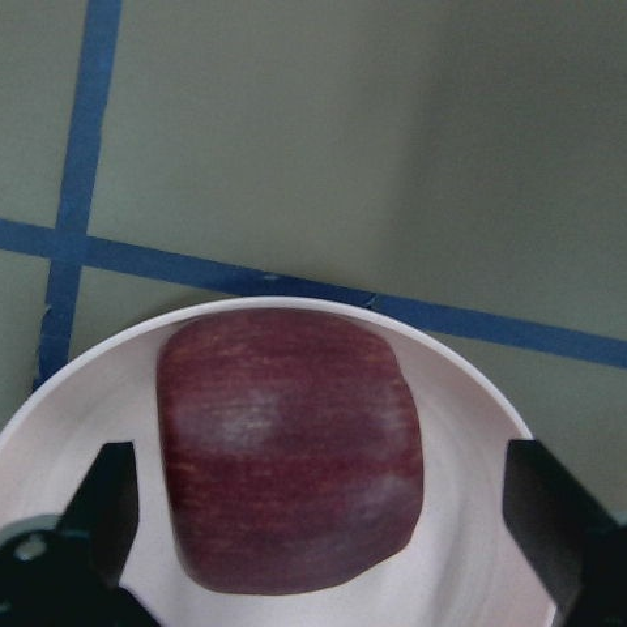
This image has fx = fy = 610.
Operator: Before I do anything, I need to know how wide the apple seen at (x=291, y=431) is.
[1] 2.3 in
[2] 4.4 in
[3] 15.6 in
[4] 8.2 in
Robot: [1] 2.3 in
